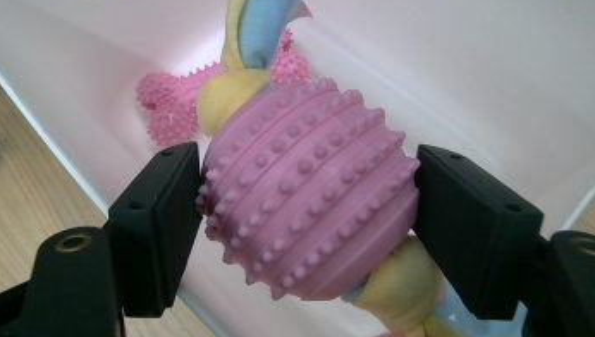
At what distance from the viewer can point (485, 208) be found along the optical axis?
0.072m

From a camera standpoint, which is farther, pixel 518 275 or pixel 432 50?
pixel 432 50

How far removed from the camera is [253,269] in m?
0.084

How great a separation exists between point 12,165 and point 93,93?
104 millimetres

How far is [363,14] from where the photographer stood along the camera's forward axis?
244mm

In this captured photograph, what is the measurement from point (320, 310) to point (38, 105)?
0.168m

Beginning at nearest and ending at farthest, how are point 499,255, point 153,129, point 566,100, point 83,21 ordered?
point 499,255
point 566,100
point 83,21
point 153,129

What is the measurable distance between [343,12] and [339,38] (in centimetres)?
2.0

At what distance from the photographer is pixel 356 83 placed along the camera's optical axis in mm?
266

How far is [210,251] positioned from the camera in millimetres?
231

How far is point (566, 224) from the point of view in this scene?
0.145 m

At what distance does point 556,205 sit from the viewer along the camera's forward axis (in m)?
0.166

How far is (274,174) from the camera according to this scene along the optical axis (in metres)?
0.081

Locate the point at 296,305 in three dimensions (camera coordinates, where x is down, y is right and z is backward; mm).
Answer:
(77, -1, -212)

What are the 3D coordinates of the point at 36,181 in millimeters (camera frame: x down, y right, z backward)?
(10, -190, -261)

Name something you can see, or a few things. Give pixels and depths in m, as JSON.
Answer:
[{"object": "pink rubber ball toy", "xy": [308, 188], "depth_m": 0.079}, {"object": "pink spiky bone toy", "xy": [171, 102], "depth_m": 0.241}]

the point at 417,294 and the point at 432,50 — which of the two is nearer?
the point at 417,294

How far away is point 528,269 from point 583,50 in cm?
13.9
